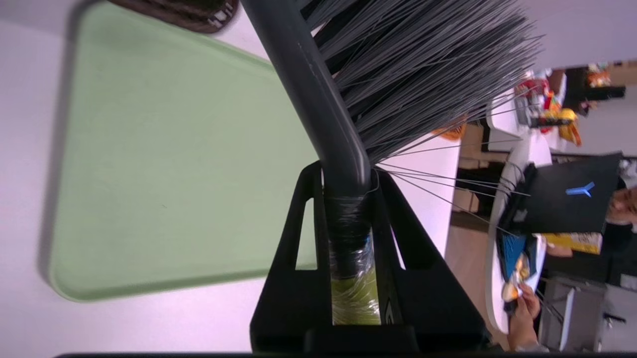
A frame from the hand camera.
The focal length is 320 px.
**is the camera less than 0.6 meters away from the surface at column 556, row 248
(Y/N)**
N

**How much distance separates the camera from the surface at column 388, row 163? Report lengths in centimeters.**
About 60.8 centimeters from the camera.

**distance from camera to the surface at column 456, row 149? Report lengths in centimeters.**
The camera is 80.6 centimeters from the surface at column 456, row 149.

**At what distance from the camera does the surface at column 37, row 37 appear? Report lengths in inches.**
Somewhere near 10.0 inches.

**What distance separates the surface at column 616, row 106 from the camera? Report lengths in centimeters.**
It's roughly 268.0 centimeters from the lens.

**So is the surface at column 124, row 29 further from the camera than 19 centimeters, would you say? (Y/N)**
Y

